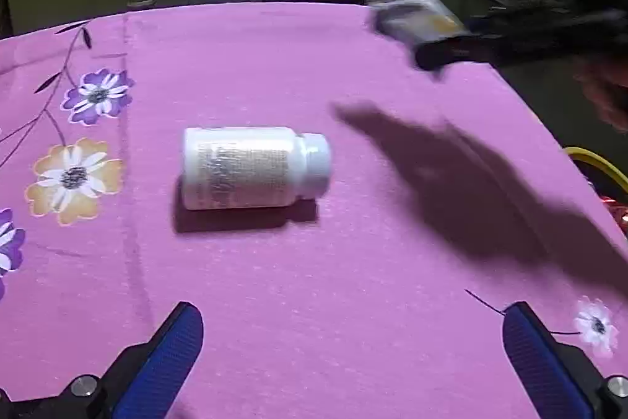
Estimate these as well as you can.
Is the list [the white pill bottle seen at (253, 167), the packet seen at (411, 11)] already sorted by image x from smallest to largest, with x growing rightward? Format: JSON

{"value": "yes"}

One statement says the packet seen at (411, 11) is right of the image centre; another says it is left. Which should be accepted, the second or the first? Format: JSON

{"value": "the first"}

